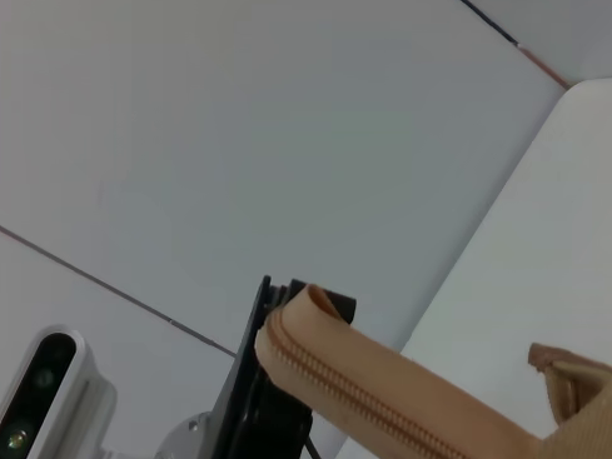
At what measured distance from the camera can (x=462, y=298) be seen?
2.257 ft

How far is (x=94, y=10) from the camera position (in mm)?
647

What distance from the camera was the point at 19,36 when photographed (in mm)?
635

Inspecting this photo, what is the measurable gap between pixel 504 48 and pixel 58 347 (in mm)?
592

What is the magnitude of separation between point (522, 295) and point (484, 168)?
18.7 cm

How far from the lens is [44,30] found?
25.16 inches

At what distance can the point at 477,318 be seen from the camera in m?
0.650

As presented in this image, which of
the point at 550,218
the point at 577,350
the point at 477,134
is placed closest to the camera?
the point at 577,350

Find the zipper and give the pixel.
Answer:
(432,437)

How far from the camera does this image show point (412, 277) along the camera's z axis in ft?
2.476

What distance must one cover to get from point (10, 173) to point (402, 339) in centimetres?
39.3

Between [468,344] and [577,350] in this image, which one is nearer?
[577,350]

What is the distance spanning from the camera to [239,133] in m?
0.691

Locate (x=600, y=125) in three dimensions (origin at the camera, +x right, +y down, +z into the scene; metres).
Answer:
(0.255, -0.090, 0.651)

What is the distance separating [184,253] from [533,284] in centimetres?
30.8

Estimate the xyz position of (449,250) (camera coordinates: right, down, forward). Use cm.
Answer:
(14.5, 2.2, 75.9)

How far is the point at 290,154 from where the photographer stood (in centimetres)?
70.6

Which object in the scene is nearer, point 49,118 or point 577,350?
point 577,350
